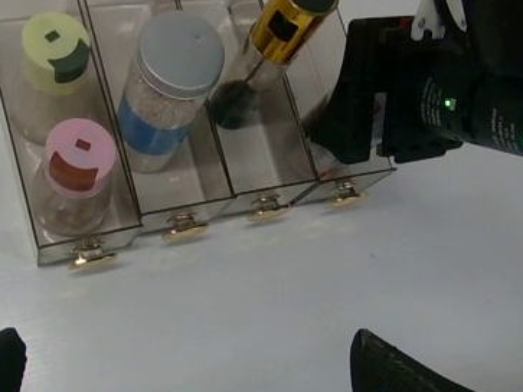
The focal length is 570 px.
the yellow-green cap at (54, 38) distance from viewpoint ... 39cm
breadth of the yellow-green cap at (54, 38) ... 5cm
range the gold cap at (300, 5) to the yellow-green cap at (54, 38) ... 17cm
